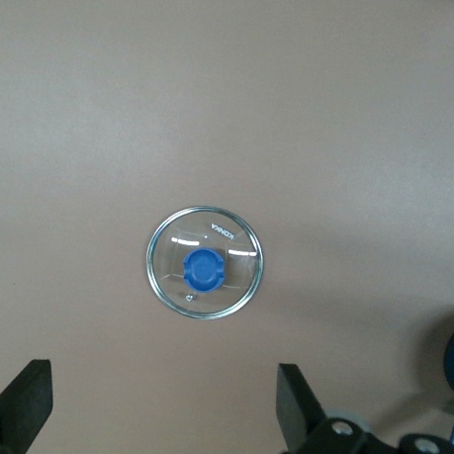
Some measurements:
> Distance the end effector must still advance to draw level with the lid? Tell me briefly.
361 mm.
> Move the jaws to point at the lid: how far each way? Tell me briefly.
That's 33 mm right and 1 mm up.
